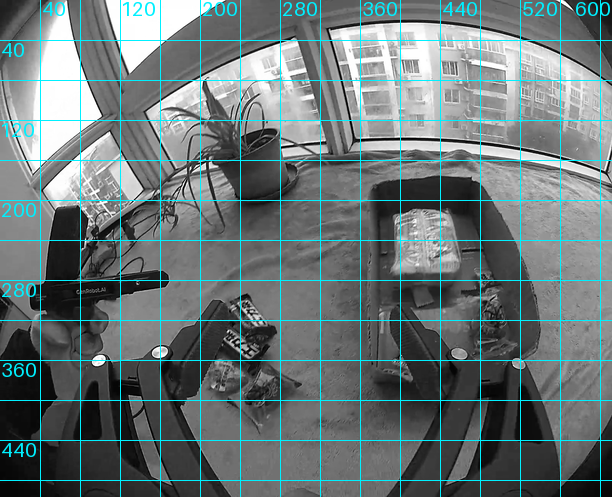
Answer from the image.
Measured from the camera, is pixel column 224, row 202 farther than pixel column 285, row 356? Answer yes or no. yes
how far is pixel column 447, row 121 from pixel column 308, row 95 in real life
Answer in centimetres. 32.7
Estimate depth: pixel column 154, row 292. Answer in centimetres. 37.8
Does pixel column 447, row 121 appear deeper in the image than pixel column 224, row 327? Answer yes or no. yes
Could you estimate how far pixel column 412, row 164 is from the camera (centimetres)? 44.2
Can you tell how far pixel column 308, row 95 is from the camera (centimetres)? 47.8
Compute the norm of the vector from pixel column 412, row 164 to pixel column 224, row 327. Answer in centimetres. 47.4
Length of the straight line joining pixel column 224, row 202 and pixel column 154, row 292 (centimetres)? 26.4
